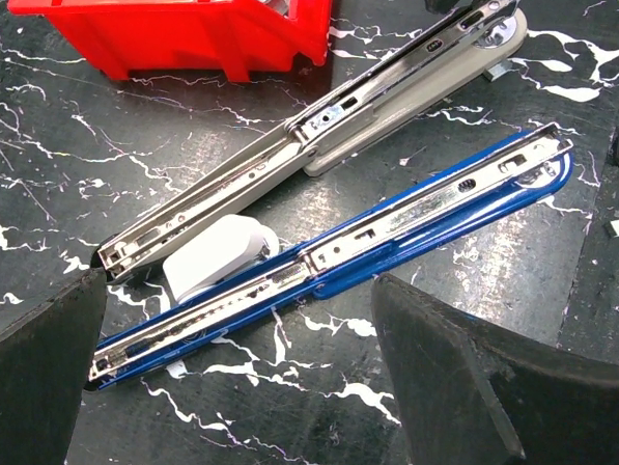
Relative to the gripper, is the red bin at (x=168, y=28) on the left? Answer yes or no.
=> Yes
If the gripper moves 0.34 meters in the direction it points, is it still short of the red bin, or not? Answer yes or no.
=> No
